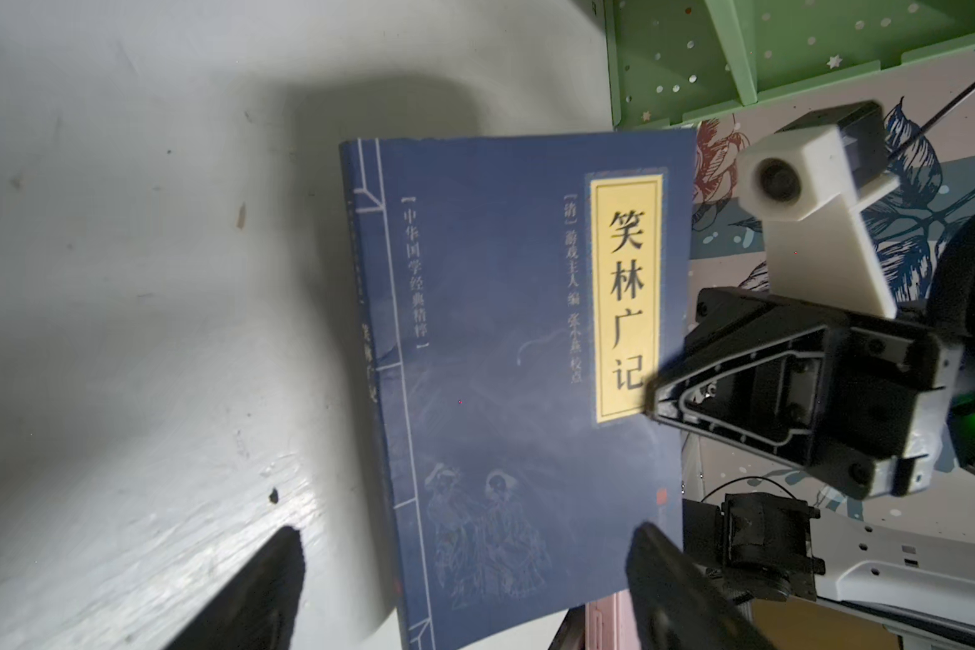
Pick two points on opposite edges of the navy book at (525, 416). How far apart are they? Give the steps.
Physical size: about 18.2 cm
Opposite edges: (517, 137), (532, 619)
Apparent size = sqrt((532 - 517)^2 + (619 - 137)^2) = 482 px
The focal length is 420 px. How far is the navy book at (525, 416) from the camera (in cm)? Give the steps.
Depth = focal length * physical size / apparent size = 420 * 18.2 / 482 = 15.9 cm
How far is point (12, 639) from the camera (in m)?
0.096
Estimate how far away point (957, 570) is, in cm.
34.3
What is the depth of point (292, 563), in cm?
8.9
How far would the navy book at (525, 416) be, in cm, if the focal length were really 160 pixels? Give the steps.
Depth = focal length * physical size / apparent size = 160 * 18.2 / 482 = 6.0 cm
